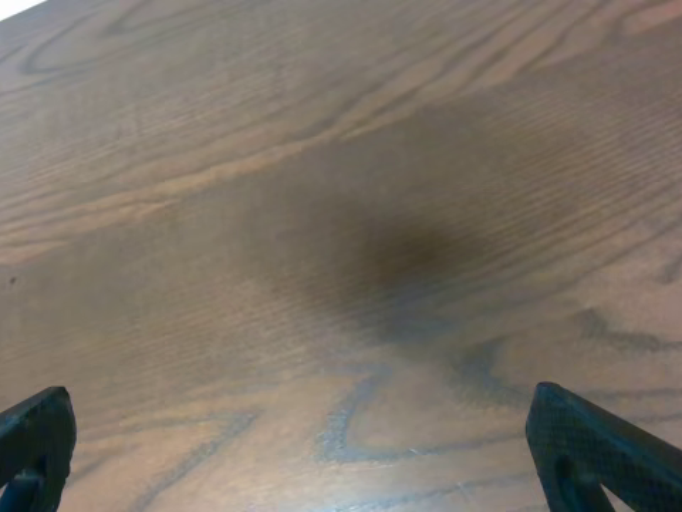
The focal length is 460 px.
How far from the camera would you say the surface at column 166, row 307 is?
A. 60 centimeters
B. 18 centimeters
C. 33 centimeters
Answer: C.
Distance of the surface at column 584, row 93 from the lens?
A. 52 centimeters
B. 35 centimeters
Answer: B.
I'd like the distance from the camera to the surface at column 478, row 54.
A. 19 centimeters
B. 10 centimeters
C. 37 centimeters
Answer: C.
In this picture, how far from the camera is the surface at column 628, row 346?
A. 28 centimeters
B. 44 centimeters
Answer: A.
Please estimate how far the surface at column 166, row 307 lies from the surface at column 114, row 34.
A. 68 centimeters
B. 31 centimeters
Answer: B.
